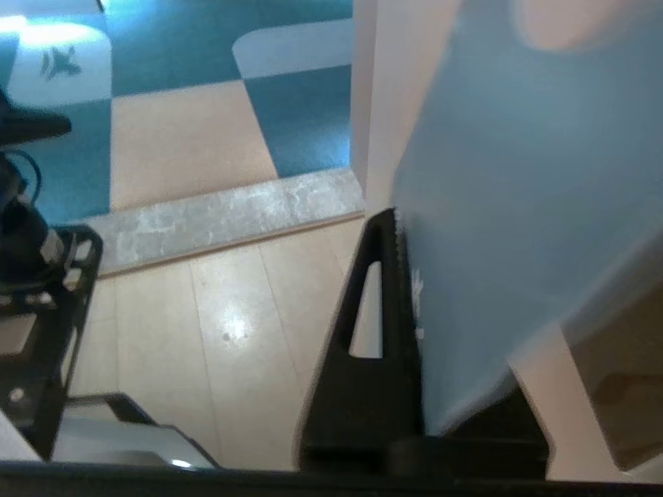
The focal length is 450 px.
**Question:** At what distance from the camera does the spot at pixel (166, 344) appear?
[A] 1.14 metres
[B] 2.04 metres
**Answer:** A

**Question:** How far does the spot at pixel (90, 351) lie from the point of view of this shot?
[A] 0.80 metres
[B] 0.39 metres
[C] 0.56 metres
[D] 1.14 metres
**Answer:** D

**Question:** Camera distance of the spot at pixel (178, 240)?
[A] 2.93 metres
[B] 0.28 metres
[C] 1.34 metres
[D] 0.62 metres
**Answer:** C

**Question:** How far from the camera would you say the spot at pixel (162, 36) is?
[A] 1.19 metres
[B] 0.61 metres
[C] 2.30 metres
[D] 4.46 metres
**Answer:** C

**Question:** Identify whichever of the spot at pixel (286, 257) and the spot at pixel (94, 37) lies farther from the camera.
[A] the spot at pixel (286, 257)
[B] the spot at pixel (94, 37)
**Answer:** B

